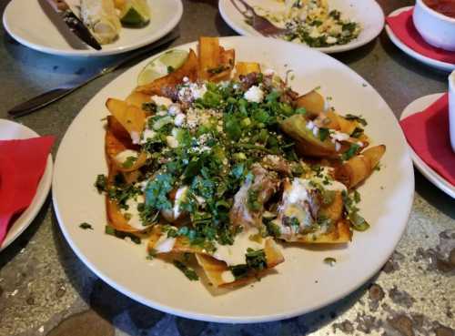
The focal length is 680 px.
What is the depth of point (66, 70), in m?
0.731
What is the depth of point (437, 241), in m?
0.566
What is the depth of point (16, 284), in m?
0.538
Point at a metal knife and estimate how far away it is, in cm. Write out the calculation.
Location: (83, 80)
Edges: (10, 115), (177, 35)
Size in the image = sqrt((177 - 10)^2 + (115 - 35)^2) = 185 px
True size ≈ 18.6 cm
Depth = focal length * true size / size in the image = 680 * 18.6 / 185 = 68.4 cm
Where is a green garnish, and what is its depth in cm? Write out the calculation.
Location: (122, 234)
Edges: (105, 229), (140, 240)
Size in the image = sqrt((140 - 105)^2 + (240 - 229)^2) = 37 px
True size ≈ 2.8 cm
Depth = focal length * true size / size in the image = 680 * 2.8 / 37 = 51.5 cm
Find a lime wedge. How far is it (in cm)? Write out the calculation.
Location: (162, 66)
Edges: (137, 81), (187, 51)
Size in the image = sqrt((187 - 137)^2 + (81 - 51)^2) = 58 px
True size ≈ 5.4 cm
Depth = focal length * true size / size in the image = 680 * 5.4 / 58 = 63.3 cm
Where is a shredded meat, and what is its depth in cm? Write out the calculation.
Location: (263, 192)
Edges: (237, 225), (268, 171)
Size in the image = sqrt((268 - 237)^2 + (225 - 171)^2) = 62 px
True size ≈ 4.7 cm
Depth = focal length * true size / size in the image = 680 * 4.7 / 62 = 51.5 cm
